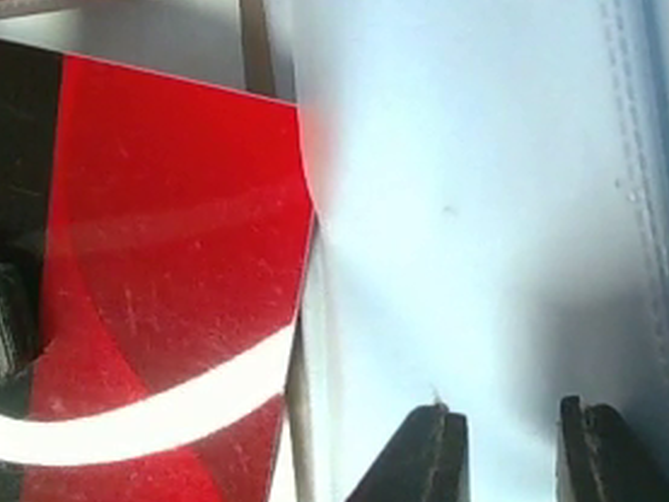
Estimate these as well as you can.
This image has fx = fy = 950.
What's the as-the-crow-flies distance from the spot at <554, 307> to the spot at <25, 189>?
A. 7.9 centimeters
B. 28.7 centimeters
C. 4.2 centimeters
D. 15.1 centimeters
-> A.
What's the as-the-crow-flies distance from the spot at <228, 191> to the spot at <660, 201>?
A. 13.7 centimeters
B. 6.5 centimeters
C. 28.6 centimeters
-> B.
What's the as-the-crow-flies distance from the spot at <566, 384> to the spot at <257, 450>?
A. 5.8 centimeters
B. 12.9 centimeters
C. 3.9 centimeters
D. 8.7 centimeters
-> A.
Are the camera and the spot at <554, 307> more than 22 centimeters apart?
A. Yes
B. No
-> B.
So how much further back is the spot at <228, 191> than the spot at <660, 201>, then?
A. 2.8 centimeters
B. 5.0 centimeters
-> B.
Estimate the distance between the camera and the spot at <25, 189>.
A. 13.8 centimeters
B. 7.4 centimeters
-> A.
